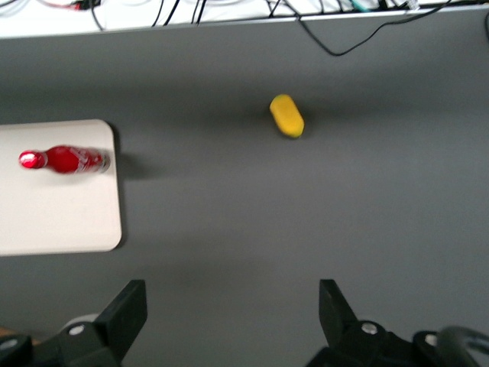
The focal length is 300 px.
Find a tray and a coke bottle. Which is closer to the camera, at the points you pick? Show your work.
Tray: at (54, 218), depth ≈ 61.1 cm
Coke bottle: at (66, 160), depth ≈ 47.8 cm
Compare the depths: 47.8 < 61.1
Closer to the camera: coke bottle
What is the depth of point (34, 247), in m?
0.61
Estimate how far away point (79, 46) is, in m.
0.59
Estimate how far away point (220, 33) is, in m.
0.58
